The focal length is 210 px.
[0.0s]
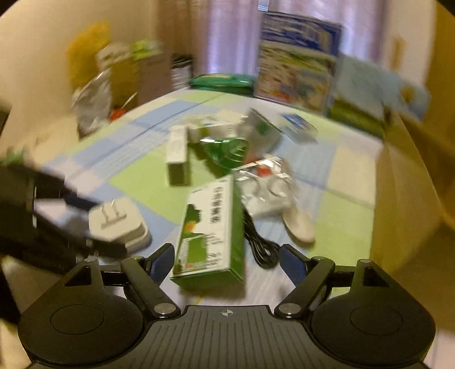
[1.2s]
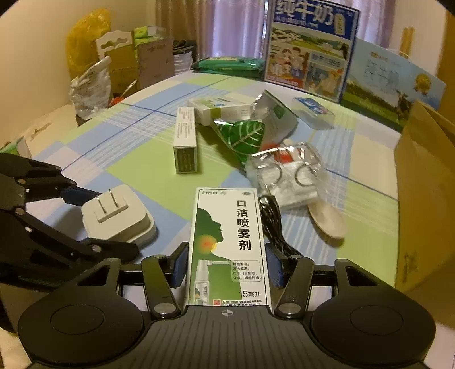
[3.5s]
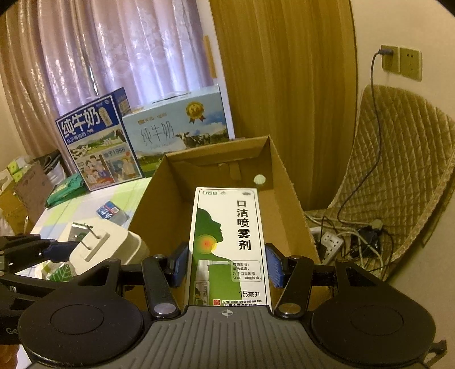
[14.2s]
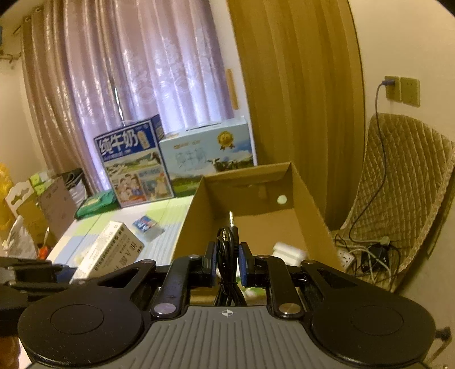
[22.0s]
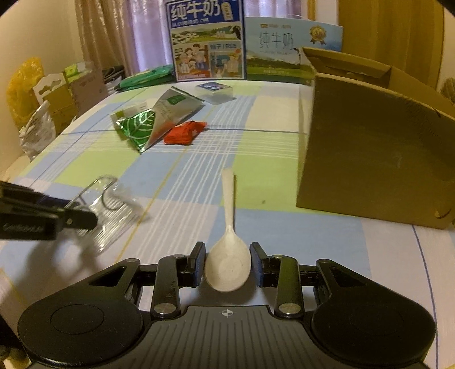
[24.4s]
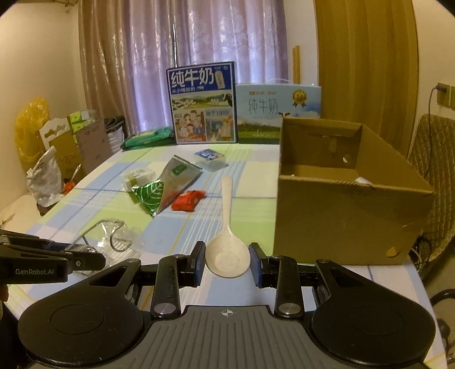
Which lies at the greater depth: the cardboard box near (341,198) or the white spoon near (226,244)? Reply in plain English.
The cardboard box lies farther out.

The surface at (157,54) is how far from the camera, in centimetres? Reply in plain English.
It's about 134.1 cm away.

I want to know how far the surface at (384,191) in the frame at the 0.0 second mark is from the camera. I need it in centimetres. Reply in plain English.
Estimated at 26.2 cm.

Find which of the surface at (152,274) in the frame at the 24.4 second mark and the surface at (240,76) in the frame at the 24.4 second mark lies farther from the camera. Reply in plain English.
It would be the surface at (240,76) in the frame at the 24.4 second mark.

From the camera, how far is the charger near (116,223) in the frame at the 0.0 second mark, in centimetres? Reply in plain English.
19.8 cm or so.

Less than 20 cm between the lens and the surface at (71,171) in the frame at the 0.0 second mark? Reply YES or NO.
NO

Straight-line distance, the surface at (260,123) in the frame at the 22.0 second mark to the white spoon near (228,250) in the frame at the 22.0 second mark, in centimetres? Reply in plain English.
27.1 cm or so.

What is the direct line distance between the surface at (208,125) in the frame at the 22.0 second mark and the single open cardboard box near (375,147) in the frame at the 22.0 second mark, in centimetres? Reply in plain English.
27.6 cm

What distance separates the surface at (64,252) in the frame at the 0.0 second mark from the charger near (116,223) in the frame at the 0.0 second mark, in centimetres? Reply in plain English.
~7.6 cm

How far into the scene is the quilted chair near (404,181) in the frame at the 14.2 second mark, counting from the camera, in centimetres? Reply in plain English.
50.2 cm or so.

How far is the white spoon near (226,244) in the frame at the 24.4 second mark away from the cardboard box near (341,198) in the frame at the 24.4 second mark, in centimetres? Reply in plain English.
roughly 14.6 cm

